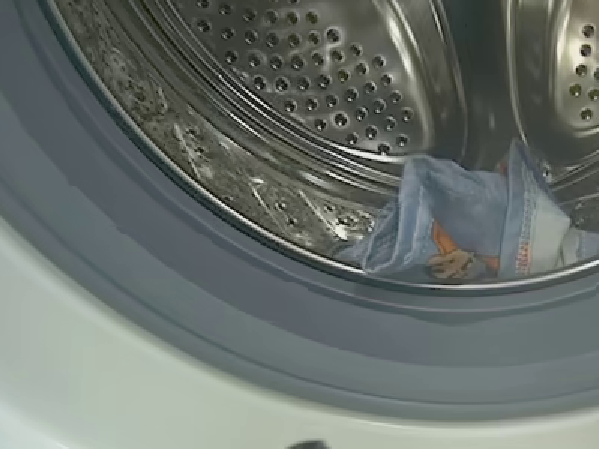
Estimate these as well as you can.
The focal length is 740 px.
1. Which is farther from the spot the photo was taken from, the surface at (392,425) or the surface at (394,21)? Return JSON.
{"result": "surface at (394,21)"}
2. Which is farther from the spot the photo was taken from, the surface at (587,356) or the surface at (535,45)? Return JSON.
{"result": "surface at (535,45)"}
3. From the camera, how far is the surface at (406,389)? In inches, please. Return JSON.
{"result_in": 10.6}
4. Depth of the surface at (164,204) from the viewer? In inches, please. Return JSON.
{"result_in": 11.3}
5. The surface at (51,308) and the surface at (394,21): distance? In inches, please. Return JSON.
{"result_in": 12.6}
6. How far away does the surface at (51,308) sit from the point where this was shot? In inches, please. Return JSON.
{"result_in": 10.6}
7. If you stretched a string from the surface at (164,204) straight to the surface at (406,389), how long would it be? In inches, please. Return JSON.
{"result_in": 4.2}
